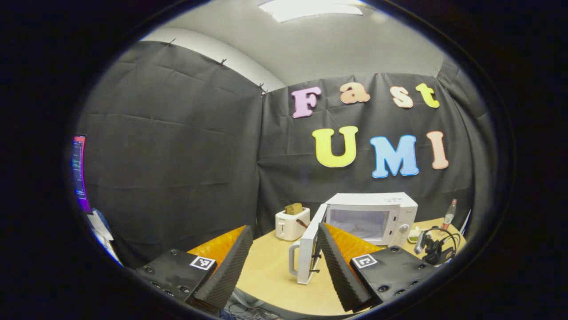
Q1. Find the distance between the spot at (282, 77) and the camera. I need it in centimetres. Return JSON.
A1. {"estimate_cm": 261.5}

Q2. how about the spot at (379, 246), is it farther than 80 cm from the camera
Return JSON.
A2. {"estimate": false}

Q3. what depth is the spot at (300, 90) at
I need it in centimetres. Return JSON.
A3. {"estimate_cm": 121.8}

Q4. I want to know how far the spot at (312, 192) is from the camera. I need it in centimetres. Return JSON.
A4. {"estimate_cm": 102.1}

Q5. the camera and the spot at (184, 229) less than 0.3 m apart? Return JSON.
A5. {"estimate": false}

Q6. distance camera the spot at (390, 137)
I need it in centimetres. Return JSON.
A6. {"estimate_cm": 79.6}

